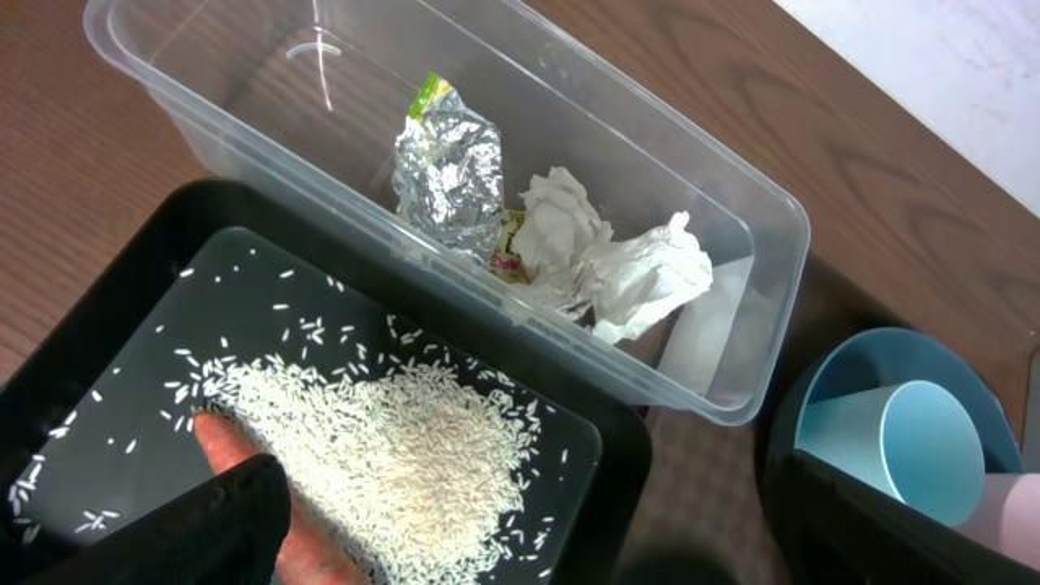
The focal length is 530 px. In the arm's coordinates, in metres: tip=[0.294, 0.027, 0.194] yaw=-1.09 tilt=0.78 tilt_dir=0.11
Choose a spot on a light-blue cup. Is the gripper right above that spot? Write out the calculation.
Light-blue cup: pixel (910, 449)
Spot straight below the gripper: (392, 449)
Gap right in the image ≈ 0.297 m
Gap up in the image ≈ 0.001 m
Image right, in the arm's axes = (cos(yaw), sin(yaw)) = (cos(-1.09), sin(-1.09)) = (0.462, -0.887)
Image up, in the arm's axes = (-sin(yaw), cos(yaw)) = (0.887, 0.462)
Move = gap right × image right + gap up × image up = 0.297 × (0.462, -0.887) + 0.001 × (0.887, 0.462) = (0.138, -0.263) m
Goal = tip + move = (0.294, 0.027) + (0.138, -0.263) = (0.432, -0.236) m
Length of the move = √(0.138² + (-0.263)²) = 0.297 m
Lined up (within 0.02 m)? 0.297 ≥ 0.02, so no
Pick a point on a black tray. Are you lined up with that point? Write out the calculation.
Black tray: pixel (98, 350)
Spot straight below the gripper: (392, 449)
Gap right in the image ≈ -0.135 m
Gap up in the image ≈ 0.043 m
Image right, in the arm's axes = (cos(yaw), sin(yaw)) = (cos(-1.09), sin(-1.09)) = (0.462, -0.887)
Image up, in the arm's axes = (-sin(yaw), cos(yaw)) = (0.887, 0.462)
Move = gap right × image right + gap up × image up = -0.135 × (0.462, -0.887) + 0.043 × (0.887, 0.462) = (-0.024, 0.140) m
Goal = tip + move = (0.294, 0.027) + (-0.024, 0.140) = (0.270, 0.167) m
Length of the move = √((-0.024)² + 0.140²) = 0.142 m
Lined up (within 0.02 m)? 0.142 ≥ 0.02, so no
